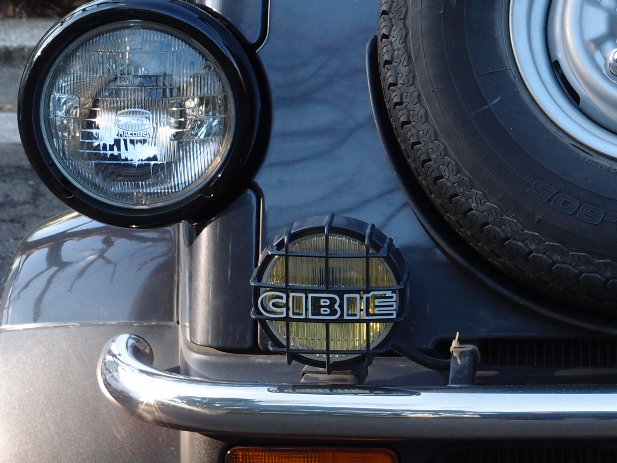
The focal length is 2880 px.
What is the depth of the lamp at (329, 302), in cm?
252.0
